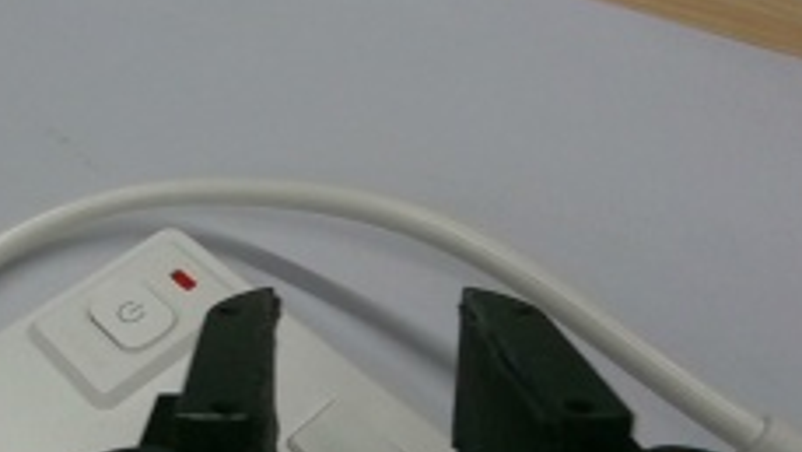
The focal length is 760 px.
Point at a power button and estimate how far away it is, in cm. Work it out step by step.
Location: (134, 317)
Edge pixels: (106, 334), (148, 292)
Apparent size = √((148 − 106)² + (334 − 292)²) = 59 px
Real size ≈ 1.2 cm
Depth = focal length × real size ÷ apparent size = 760 × 1.2 ÷ 59 = 15.5 cm
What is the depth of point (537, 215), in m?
0.21
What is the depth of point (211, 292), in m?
0.16
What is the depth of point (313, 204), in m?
0.18
